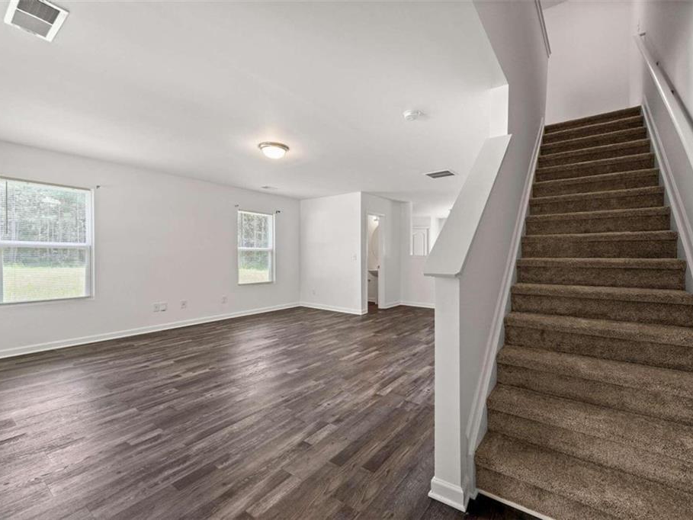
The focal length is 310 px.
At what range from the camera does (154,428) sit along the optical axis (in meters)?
2.17

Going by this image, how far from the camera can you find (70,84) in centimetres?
242

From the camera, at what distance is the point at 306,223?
283 inches

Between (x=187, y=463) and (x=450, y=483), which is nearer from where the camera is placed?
(x=450, y=483)

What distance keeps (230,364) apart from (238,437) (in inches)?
56.9

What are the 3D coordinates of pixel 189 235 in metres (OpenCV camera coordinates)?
(-2.61, -0.40, 5.31)

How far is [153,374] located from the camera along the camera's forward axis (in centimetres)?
313

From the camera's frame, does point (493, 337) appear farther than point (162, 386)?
No

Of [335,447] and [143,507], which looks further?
[335,447]

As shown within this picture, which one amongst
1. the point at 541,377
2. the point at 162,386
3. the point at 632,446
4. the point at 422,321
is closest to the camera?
the point at 632,446

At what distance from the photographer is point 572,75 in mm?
4872

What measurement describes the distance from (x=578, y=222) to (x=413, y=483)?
7.16 ft

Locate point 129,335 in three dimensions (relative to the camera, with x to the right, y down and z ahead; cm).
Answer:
(-312, 108, 462)

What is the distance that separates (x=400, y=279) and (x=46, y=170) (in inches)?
248

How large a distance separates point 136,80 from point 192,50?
0.66 meters

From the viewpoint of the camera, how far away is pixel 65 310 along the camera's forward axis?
4.10m

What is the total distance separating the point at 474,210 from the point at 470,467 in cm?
127

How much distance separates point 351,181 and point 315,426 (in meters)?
4.14

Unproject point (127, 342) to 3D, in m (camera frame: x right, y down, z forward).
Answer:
(-2.93, 1.11, 4.30)

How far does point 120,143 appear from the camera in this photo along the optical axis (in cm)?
370

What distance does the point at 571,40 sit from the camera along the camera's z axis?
16.0 feet

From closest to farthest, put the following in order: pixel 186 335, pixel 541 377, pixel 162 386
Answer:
pixel 541 377
pixel 162 386
pixel 186 335

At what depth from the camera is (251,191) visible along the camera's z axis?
20.5 feet
